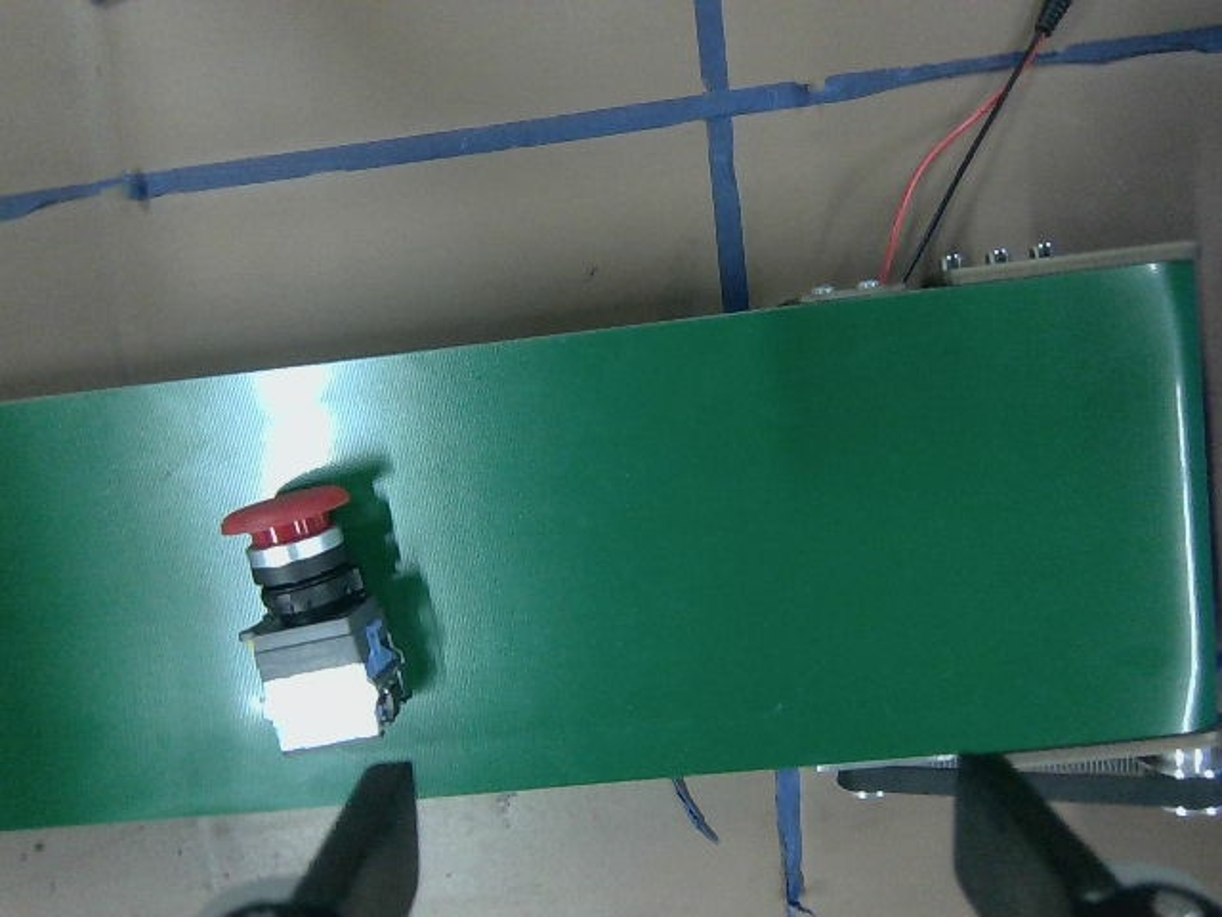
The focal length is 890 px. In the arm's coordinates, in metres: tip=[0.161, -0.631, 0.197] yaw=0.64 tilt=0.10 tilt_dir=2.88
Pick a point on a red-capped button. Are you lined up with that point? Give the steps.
Red-capped button: pixel (291, 516)
Where the gripper would land: (677, 621)
Error right in the picture: about -0.119 m
Error up in the picture: about 0.038 m
Picture right, in the arm's axes = (cos(yaw), sin(yaw)) = (cos(0.64), sin(0.64)) = (0.802, 0.597)
Picture up, in the arm's axes = (-sin(yaw), cos(yaw)) = (-0.597, 0.802)
Move = error right * picture right + error up * picture up = -0.119 * (0.802, 0.597) + 0.038 * (-0.597, 0.802) = (-0.118, -0.041) m
Target = tip + move = (0.161, -0.631) + (-0.118, -0.041) = (0.043, -0.672) m
Length of the move = sqrt((-0.118)^2 + (-0.041)^2) = 0.125 m
Lined up (within 0.02 m)? 0.125 >= 0.02, so no
